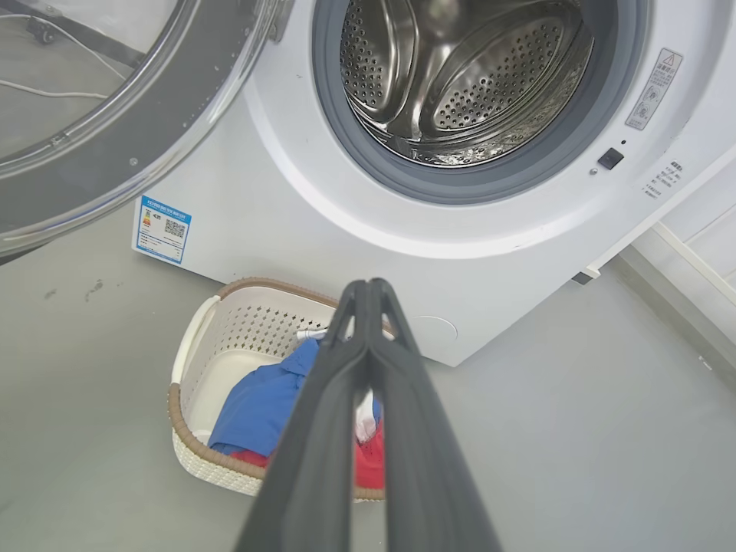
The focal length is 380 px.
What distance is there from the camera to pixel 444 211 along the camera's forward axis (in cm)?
50.5

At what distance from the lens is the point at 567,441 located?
785 mm

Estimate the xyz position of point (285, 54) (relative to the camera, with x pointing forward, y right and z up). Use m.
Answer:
(0.391, -0.087, 0.234)

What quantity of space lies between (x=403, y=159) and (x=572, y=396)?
74.7cm

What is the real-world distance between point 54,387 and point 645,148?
755 mm

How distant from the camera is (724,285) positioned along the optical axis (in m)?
1.49

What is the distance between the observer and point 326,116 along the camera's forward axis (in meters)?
0.43

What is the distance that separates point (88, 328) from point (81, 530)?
9.53 inches

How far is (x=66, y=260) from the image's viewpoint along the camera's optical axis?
1.832 ft

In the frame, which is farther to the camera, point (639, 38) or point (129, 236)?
point (129, 236)

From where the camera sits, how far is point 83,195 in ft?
0.84

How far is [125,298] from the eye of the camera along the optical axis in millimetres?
560

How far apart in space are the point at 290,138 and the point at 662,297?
1778mm

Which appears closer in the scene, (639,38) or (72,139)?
(72,139)

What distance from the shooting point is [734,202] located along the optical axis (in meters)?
1.41

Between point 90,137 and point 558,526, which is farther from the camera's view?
point 558,526

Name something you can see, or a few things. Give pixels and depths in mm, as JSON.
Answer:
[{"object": "door", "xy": [50, 138], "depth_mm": 249}]

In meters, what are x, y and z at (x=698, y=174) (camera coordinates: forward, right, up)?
(0.414, 0.393, 0.121)
